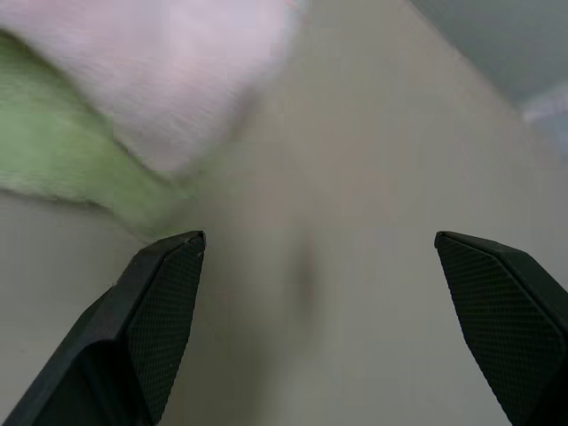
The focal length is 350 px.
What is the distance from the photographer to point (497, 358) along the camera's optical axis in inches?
2.92

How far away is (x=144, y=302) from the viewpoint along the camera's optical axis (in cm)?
6.4

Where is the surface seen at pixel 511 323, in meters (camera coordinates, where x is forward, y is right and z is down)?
(0.070, 0.046, 0.022)

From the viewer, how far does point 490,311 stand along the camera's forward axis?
3.04 inches

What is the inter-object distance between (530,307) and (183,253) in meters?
0.073

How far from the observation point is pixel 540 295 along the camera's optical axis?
65 mm

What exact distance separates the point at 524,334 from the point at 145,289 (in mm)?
73

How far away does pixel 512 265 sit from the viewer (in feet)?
0.239

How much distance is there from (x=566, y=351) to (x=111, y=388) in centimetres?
7.7

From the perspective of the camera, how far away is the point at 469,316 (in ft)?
0.281

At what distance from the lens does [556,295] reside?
0.215ft

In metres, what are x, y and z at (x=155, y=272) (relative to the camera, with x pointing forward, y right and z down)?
(0.071, -0.026, 0.012)

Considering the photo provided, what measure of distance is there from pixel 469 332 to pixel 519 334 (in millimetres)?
19

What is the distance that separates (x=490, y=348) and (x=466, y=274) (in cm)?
1.8

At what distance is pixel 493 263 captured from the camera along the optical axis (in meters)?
0.077

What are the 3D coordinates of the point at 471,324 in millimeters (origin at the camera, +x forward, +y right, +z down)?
(85, 46, 27)

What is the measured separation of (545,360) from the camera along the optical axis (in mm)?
61

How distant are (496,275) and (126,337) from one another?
2.97 inches
